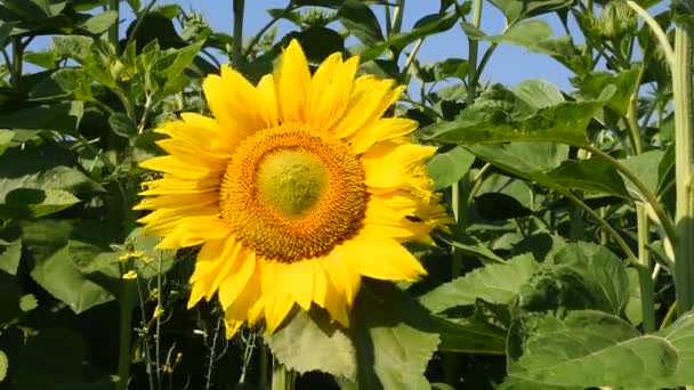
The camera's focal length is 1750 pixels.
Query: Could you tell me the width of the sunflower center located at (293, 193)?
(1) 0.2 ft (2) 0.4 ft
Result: 2
